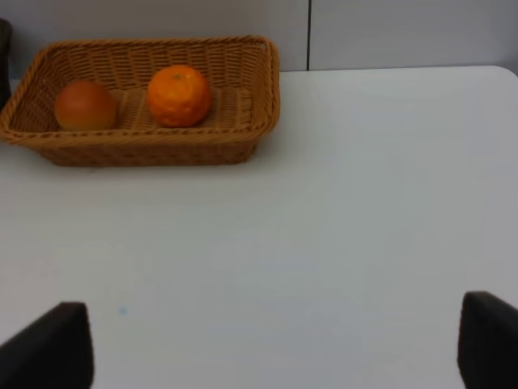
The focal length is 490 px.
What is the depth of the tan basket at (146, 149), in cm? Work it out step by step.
Physical size ≈ 28.9 cm
Opposite edges: (6, 106), (279, 99)
Size in the image = √((279 - 6)² + (106 - 99)²) = 273 px
Depth = focal length × physical size / size in the image = 490 × 28.9 / 273 = 51.9 cm
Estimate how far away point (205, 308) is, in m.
0.426
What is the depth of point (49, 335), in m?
0.094
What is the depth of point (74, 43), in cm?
60.5
